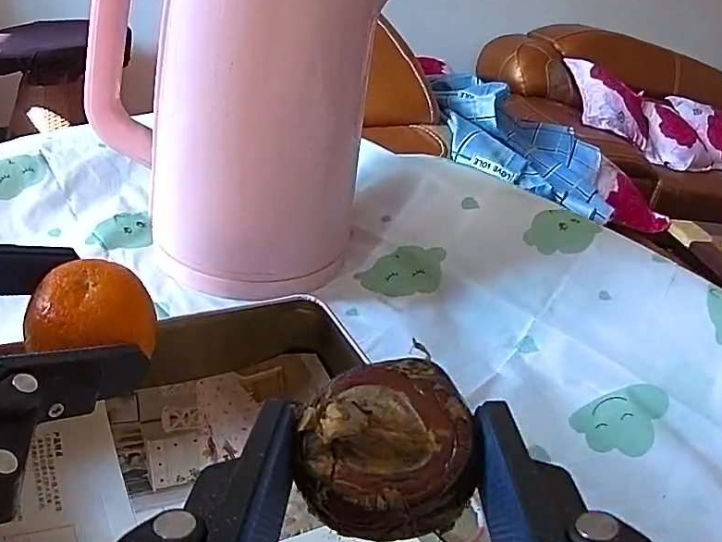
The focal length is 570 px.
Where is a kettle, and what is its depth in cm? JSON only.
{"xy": [254, 104], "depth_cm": 29.0}
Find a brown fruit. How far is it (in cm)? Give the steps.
Position in the image: (388, 448)
Edge pixels: (295, 466), (477, 437)
Size in the image = sqrt((477 - 295)**2 + (466 - 437)**2) = 184 px
True size ~ 3.5 cm
Distance from the camera = focal length * true size / size in the image = 570 * 3.5 / 184 = 10.8 cm
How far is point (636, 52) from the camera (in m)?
2.561
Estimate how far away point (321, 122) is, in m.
0.308
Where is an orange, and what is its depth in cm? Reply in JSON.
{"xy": [88, 307], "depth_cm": 15.9}
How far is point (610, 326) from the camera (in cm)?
33.7
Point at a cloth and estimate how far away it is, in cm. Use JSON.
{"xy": [569, 298], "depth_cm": 35.2}
